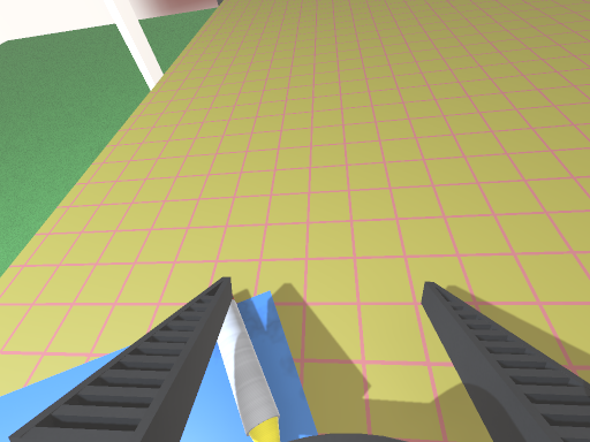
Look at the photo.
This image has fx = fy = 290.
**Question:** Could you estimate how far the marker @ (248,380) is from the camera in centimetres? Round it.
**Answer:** 13 centimeters

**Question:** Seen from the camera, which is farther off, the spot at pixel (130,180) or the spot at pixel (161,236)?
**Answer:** The spot at pixel (130,180)

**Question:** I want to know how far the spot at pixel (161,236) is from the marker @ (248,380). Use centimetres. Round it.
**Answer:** 13 centimeters

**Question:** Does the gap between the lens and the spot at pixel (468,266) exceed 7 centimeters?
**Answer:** Yes

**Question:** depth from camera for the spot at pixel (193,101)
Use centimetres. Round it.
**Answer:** 37 centimeters

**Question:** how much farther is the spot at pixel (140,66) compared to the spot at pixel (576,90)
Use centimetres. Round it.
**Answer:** 115 centimeters

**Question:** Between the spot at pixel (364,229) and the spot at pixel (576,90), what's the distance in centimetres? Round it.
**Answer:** 26 centimeters

